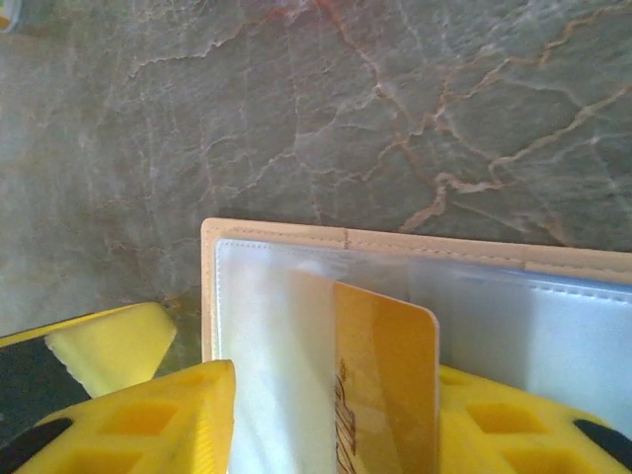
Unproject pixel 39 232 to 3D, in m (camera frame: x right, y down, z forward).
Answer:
(-0.185, -0.001, 0.252)

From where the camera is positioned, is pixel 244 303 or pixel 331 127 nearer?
pixel 331 127

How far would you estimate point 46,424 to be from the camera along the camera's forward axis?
63mm

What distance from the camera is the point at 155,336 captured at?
13.7cm

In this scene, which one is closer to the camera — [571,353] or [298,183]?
[571,353]

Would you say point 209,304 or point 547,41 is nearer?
point 547,41

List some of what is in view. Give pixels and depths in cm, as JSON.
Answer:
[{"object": "glossy gold card", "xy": [390, 365], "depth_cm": 7.4}, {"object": "beige stitched card holder", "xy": [395, 240], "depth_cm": 9.7}]

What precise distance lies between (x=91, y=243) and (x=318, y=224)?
0.154 meters

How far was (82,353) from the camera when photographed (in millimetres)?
114

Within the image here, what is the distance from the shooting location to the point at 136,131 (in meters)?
0.167

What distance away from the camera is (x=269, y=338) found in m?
0.125

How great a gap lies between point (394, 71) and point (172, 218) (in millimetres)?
106

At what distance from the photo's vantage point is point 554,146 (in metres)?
0.075

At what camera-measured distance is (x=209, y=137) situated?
13.8 centimetres

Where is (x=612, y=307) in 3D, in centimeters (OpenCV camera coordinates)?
(5.4, 1.4, 7.0)

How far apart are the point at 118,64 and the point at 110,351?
0.126 meters

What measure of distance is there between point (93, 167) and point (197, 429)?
0.172 meters

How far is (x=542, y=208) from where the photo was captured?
7.7 centimetres
